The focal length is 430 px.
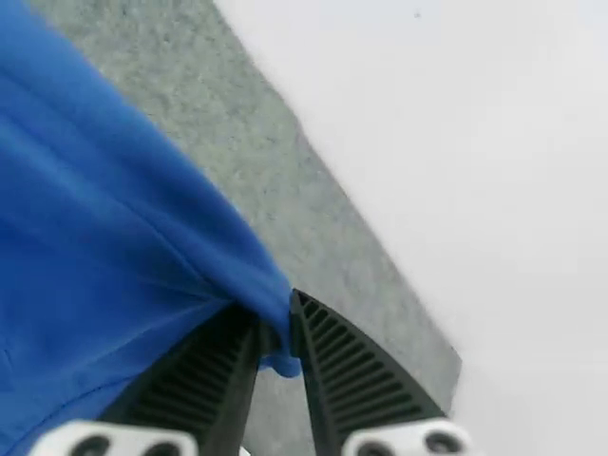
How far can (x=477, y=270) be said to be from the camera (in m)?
0.474

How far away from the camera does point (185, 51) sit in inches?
12.26

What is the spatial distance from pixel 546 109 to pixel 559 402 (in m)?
0.358

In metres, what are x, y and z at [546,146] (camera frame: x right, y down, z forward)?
(0.191, -0.067, 0.352)

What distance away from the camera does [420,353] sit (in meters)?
0.502

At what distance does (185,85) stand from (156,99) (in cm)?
2.8

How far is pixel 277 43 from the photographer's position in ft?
1.247

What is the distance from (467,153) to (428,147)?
35mm

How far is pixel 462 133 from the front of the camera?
0.375 meters

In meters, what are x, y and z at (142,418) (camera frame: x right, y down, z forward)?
(-0.032, 0.035, 0.079)

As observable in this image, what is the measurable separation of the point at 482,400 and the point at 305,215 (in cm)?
35.7

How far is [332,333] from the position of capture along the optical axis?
109 millimetres

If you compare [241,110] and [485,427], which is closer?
[241,110]

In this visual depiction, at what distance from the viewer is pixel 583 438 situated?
0.478 meters

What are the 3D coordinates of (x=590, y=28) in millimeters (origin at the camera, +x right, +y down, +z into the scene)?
(184, -133, 283)

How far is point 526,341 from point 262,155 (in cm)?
39.1

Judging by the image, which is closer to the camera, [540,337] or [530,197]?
[530,197]

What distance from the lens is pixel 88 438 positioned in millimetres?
71

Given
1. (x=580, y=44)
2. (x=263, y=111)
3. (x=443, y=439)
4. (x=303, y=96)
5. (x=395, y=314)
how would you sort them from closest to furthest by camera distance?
1. (x=443, y=439)
2. (x=580, y=44)
3. (x=263, y=111)
4. (x=303, y=96)
5. (x=395, y=314)

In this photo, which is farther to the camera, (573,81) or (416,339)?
(416,339)

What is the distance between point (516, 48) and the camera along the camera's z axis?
1.020 ft

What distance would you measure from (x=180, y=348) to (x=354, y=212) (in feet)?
1.158

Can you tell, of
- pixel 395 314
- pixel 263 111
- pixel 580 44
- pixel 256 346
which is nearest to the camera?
pixel 256 346
